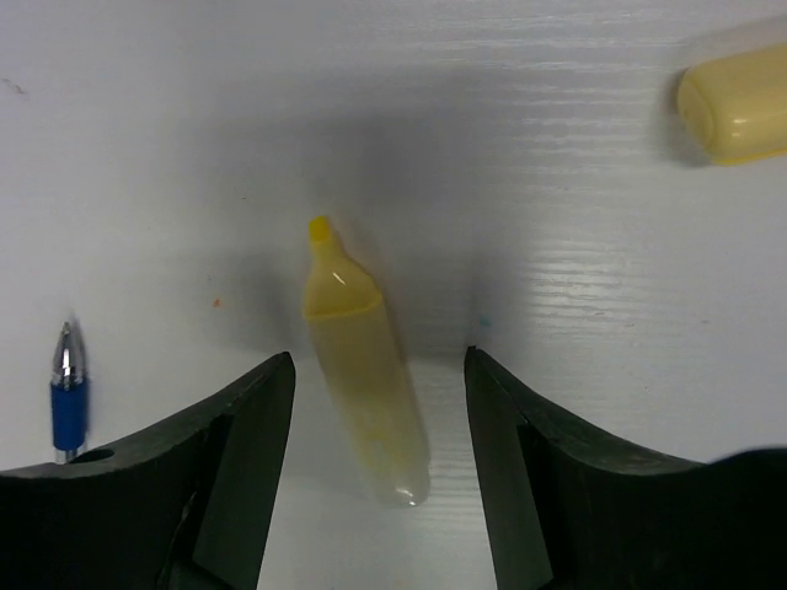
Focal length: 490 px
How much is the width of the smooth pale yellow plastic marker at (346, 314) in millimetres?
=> 23 millimeters or so.
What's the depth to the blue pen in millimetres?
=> I'd estimate 162 millimeters.
